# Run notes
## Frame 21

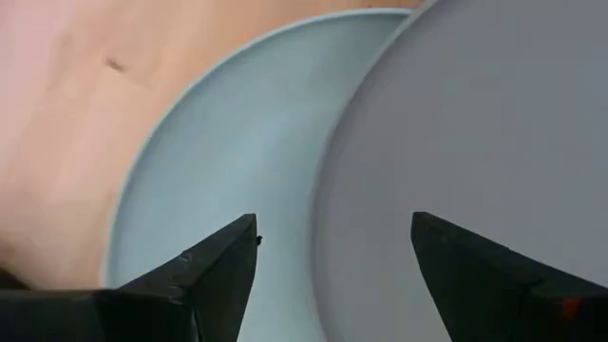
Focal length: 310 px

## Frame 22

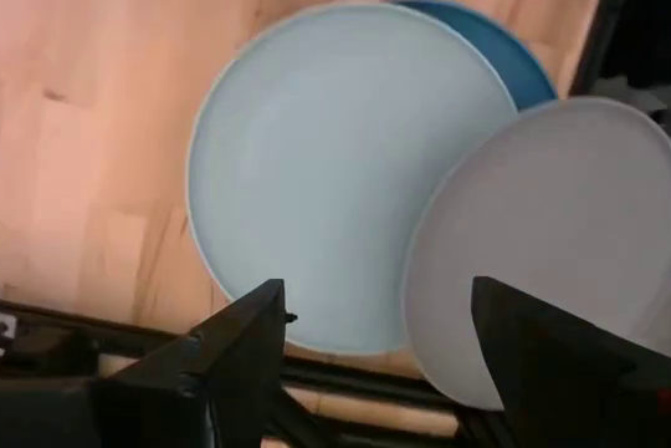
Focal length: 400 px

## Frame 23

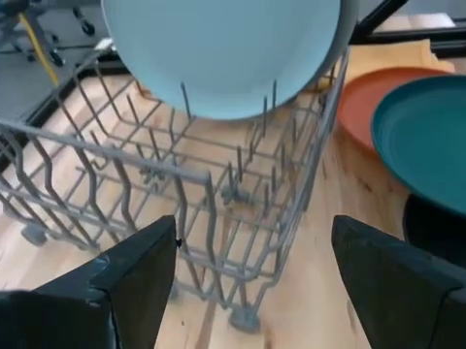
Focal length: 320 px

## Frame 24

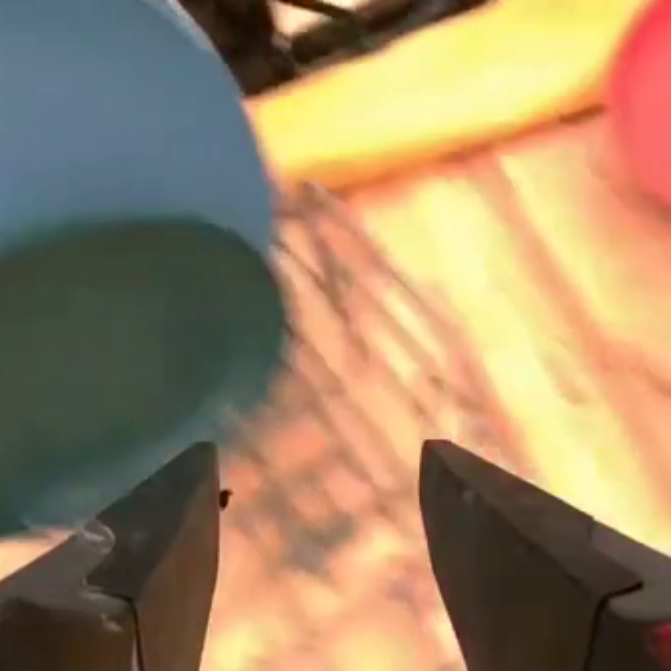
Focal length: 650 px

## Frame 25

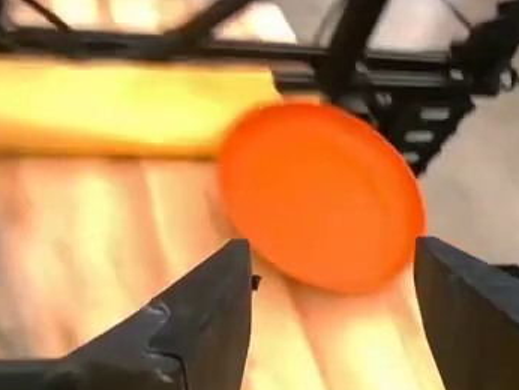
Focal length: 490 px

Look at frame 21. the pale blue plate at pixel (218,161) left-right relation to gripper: Left.
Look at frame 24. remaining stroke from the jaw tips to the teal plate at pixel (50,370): 16.4 cm.
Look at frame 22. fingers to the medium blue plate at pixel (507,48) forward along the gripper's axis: 24.8 cm.
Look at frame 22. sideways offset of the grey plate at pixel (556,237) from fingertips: 17.3 cm right.
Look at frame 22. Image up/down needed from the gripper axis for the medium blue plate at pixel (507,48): Up.
